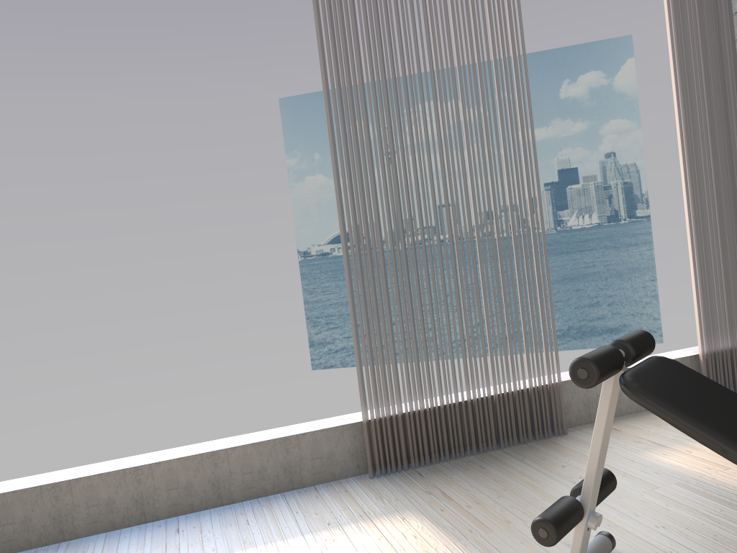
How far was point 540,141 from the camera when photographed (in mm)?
31282

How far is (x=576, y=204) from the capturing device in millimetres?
31072

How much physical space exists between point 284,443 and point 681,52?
303 centimetres

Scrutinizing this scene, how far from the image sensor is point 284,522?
267 centimetres

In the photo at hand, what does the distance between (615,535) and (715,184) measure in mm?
2341

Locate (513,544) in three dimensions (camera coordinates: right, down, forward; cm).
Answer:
(51, 94, 224)

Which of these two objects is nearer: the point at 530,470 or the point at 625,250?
the point at 530,470

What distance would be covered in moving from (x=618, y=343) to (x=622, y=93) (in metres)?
31.9

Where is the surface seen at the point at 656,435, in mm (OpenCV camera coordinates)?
(1443, 794, 3194)

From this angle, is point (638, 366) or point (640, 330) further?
point (640, 330)

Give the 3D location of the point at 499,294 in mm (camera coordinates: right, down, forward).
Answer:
(667, 90, 3257)

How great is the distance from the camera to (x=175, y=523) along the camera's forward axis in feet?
9.18

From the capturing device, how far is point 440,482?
2.90 metres

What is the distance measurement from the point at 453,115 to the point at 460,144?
0.48 feet

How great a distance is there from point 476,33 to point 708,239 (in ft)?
5.84

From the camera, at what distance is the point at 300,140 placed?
111 feet

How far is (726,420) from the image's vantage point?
156cm

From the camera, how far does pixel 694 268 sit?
11.9ft

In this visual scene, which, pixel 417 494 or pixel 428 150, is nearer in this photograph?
pixel 417 494

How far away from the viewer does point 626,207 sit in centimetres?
3058

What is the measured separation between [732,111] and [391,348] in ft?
8.06

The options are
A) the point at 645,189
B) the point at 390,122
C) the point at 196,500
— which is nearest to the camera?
the point at 196,500

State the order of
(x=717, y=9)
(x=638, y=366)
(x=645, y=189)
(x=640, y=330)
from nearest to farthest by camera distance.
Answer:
(x=638, y=366), (x=640, y=330), (x=717, y=9), (x=645, y=189)
